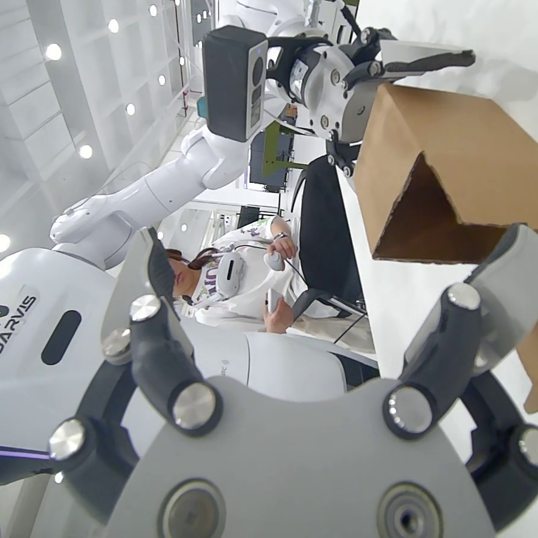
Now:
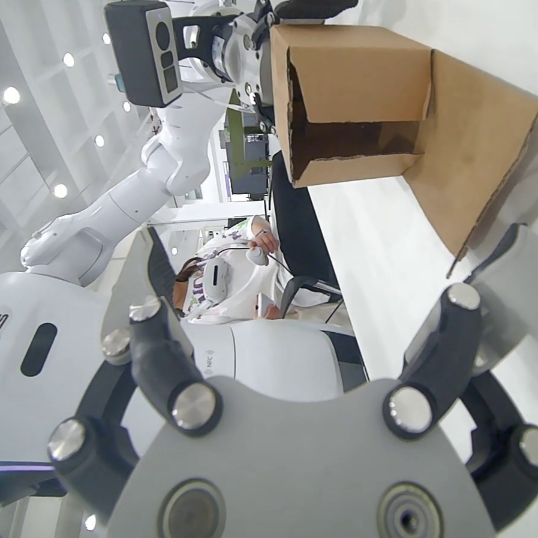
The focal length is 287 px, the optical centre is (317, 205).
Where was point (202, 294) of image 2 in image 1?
[214, 285]
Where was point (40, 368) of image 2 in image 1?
[60, 357]
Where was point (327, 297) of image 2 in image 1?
[336, 312]
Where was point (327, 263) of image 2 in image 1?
[343, 279]
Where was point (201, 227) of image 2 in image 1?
[214, 209]
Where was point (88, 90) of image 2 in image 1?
[127, 58]
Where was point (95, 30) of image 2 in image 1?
[143, 0]
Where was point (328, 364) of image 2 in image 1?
[338, 390]
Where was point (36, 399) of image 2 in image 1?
[51, 389]
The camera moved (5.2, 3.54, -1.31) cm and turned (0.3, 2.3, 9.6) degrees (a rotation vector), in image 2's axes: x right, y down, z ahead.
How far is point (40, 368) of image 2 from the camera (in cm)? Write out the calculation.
In image 1: (60, 357)
Lens distortion: too large to triangulate
Estimated depth ≈ 32.0 cm
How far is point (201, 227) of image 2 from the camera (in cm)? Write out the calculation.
In image 1: (214, 209)
Lens distortion: small
Corrected for the turn = (214, 209) rotated by (-0.3, -2.3, -9.6) degrees = (203, 229)
Parallax in x = 203 − 201 = 2 px, too small to triangulate
Estimated depth ≈ 576.8 cm
